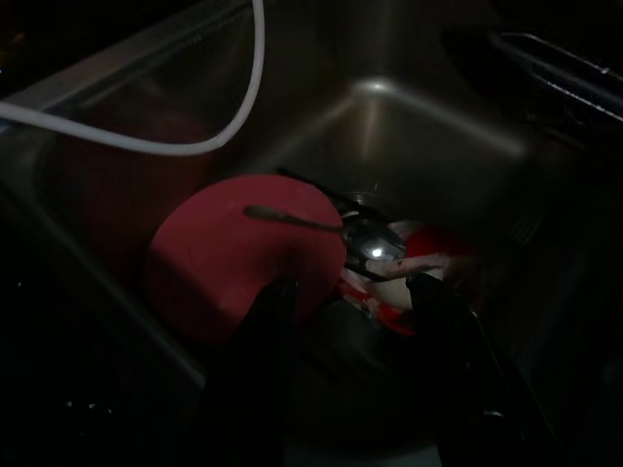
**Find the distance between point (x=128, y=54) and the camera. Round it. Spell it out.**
Thirty-three centimetres.

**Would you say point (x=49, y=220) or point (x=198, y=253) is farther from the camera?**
Point (x=198, y=253).

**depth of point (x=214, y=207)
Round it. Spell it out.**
Forty-five centimetres.

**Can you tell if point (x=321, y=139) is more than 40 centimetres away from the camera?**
Yes.

